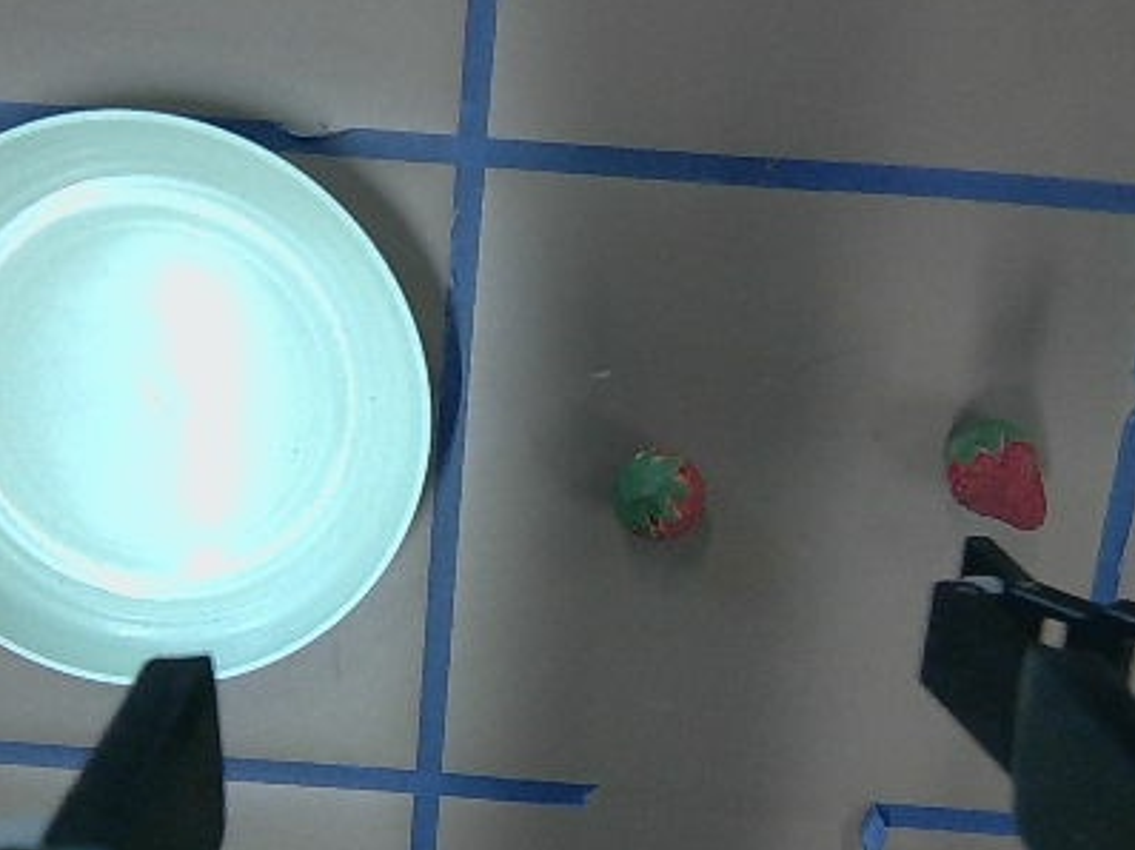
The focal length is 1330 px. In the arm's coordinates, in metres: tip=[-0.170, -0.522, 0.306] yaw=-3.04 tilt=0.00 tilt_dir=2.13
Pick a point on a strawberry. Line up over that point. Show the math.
Strawberry: pixel (993, 472)
Where the gripper would land: (571, 296)
Gap right in the picture ≈ 0.138 m
Gap up in the picture ≈ -0.056 m
Picture right, in the arm's axes = (cos(yaw), sin(yaw)) = (cos(-3.04), sin(-3.04)) = (-0.995, -0.101)
Picture up, in the arm's axes = (-sin(yaw), cos(yaw)) = (0.101, -0.995)
Move = gap right * picture right + gap up * picture up = 0.138 * (-0.995, -0.101) + (-0.056) * (0.101, -0.995) = (-0.143, 0.042) m
Target = tip + move = (-0.170, -0.522) + (-0.143, 0.042) = (-0.313, -0.480) m
Distance to move = sqrt((-0.143)^2 + 0.042^2) = 0.149 m
Lined up to begin with (within 0.02 m)? 0.149 >= 0.02, so no
